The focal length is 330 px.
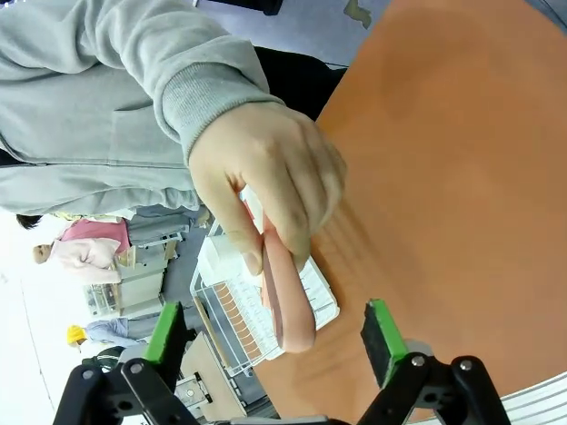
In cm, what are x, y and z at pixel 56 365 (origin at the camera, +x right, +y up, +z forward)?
(-318.8, -212.6, 349.6)

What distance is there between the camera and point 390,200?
516 millimetres

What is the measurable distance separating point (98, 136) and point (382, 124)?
18.38 inches

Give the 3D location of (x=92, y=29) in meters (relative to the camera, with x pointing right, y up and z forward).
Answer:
(-0.267, 0.257, 0.356)

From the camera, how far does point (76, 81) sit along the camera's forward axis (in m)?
0.413

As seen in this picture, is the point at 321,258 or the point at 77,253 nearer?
the point at 321,258

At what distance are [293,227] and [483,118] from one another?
308 millimetres

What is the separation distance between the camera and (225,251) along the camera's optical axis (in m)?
0.704

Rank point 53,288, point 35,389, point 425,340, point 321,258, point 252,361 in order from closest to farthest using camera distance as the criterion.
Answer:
point 425,340 < point 321,258 < point 252,361 < point 35,389 < point 53,288

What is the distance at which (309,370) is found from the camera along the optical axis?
0.806 metres

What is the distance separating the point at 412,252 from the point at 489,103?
25.8cm

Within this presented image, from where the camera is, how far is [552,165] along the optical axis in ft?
0.971

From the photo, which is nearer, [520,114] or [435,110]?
[520,114]

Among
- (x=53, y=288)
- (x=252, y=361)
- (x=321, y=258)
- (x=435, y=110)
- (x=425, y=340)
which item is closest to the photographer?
(x=435, y=110)

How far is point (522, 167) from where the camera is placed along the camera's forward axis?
1.083 ft

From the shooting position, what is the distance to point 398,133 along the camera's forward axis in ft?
1.564

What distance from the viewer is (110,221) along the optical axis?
249.3 centimetres

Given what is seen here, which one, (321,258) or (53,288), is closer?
(321,258)

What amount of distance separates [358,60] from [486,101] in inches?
9.12

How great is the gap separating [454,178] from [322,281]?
1.155ft

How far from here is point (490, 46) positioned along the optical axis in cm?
32.7

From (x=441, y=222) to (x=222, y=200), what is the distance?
0.334m

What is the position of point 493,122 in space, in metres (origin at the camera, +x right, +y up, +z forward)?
(0.268, 0.117, 0.352)
